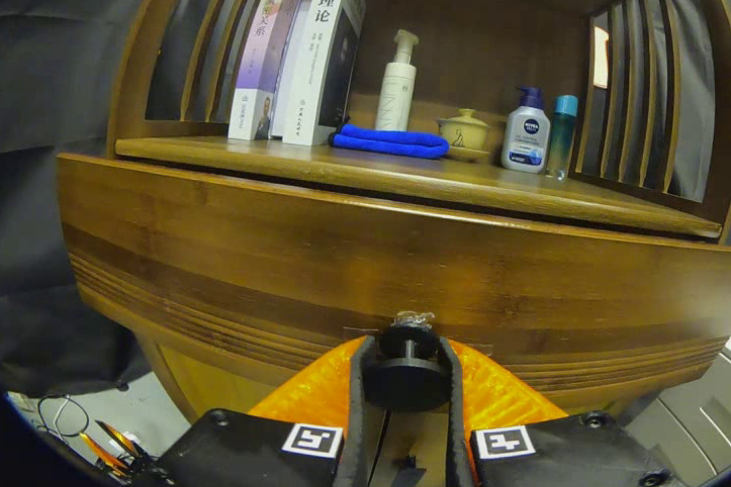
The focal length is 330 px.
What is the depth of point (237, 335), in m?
0.169
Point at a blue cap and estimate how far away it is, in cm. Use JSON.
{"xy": [531, 99], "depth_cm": 41.7}
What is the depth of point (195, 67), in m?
0.262
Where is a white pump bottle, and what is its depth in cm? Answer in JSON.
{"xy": [400, 72], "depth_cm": 40.1}
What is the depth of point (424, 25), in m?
0.470
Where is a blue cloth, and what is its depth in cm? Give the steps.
Position in the image: (391, 142)
Edge pixels: (334, 134), (446, 148)
Span in the image = √((446 − 334)² + (148 − 134)²) = 113 px
True span ≈ 12.9 cm
Distance = focal length × true span ÷ span in the image = 330 × 12.9 ÷ 113 = 37.7 cm
